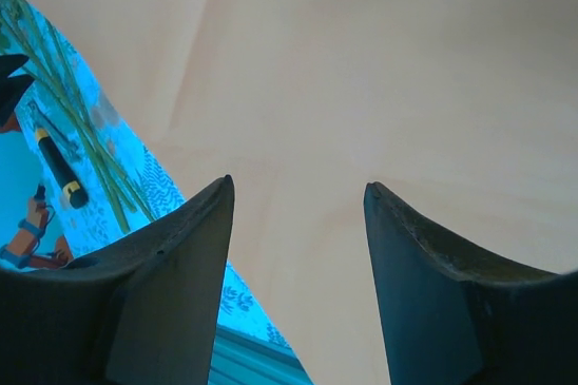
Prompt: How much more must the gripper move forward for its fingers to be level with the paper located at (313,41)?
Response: 11.9 cm

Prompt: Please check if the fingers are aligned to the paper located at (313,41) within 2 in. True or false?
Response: true

